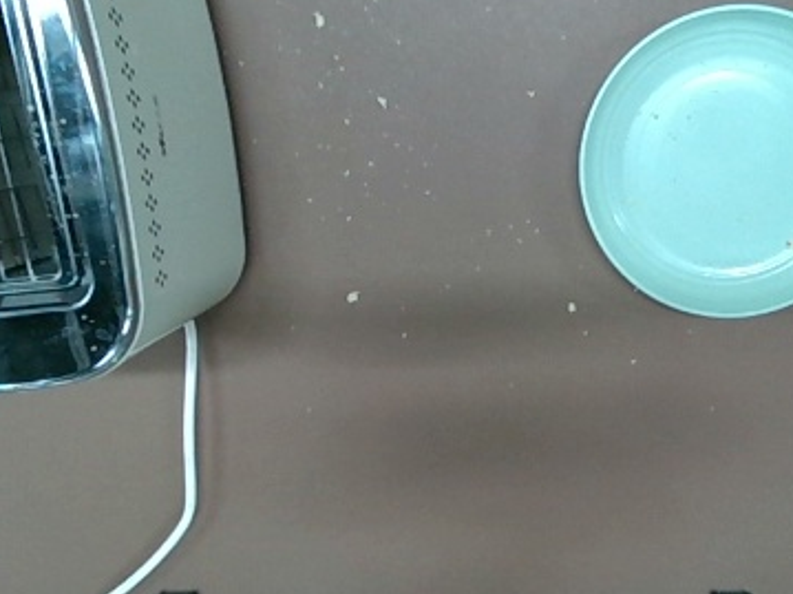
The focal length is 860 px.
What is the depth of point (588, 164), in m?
0.554
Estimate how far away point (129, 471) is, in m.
0.630
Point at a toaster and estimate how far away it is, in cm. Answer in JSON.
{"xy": [51, 20], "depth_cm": 38.4}
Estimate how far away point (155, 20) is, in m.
0.464
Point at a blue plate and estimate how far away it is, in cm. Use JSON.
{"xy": [738, 142], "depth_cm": 55.7}
